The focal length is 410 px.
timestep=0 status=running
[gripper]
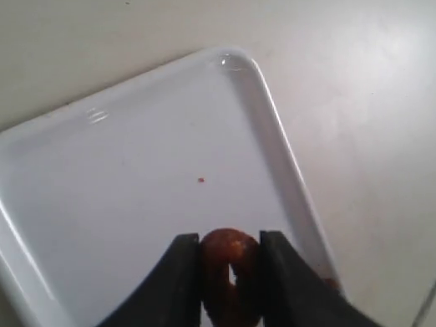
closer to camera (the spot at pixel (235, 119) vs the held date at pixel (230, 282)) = the held date at pixel (230, 282)
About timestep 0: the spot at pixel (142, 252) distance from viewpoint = 23.9cm
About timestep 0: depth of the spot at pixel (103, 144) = 22.8cm
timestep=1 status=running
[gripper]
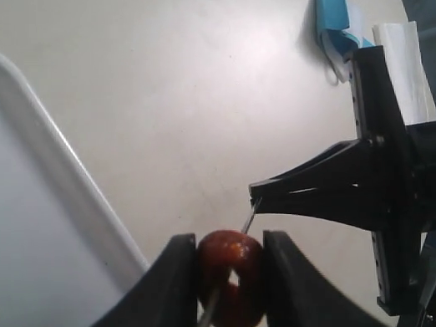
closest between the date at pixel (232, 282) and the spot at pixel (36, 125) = the date at pixel (232, 282)
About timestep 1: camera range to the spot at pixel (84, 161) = 25.7cm
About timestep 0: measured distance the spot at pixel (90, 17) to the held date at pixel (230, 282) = 18.0cm
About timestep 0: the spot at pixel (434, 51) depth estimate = 43.6cm
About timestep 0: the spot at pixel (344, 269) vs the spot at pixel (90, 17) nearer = the spot at pixel (90, 17)
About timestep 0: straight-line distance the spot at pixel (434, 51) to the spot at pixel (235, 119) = 28.2cm
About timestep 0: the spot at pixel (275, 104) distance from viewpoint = 30.5cm
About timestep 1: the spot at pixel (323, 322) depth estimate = 7.2cm
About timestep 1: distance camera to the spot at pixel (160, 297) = 8.3cm
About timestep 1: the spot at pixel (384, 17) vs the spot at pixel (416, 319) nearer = the spot at pixel (416, 319)
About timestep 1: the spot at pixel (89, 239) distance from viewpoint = 25.1cm
